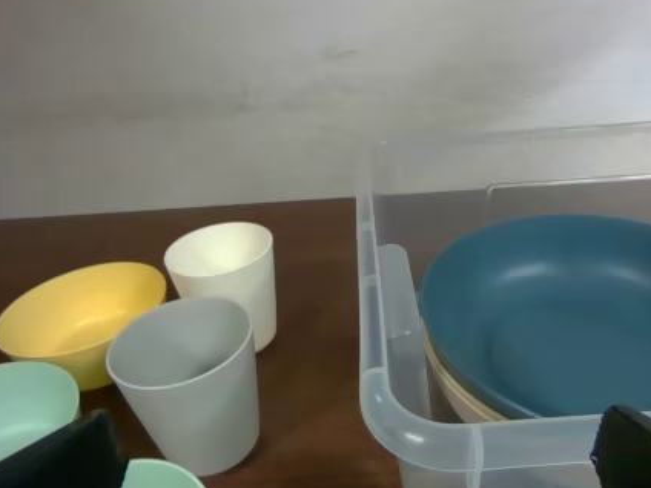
With respect to the fingers, the cup @ (220, 258) is located on the left.
The cup @ (220, 258) is at a depth of 37.8 cm.
To line up with the blue bowl @ (596, 312), the gripper must shift right.
To be level with the blue bowl @ (596, 312), the gripper must still advance 22.4 cm.
The lateral correction needed for the yellow bowl @ (57, 327) is to the left.
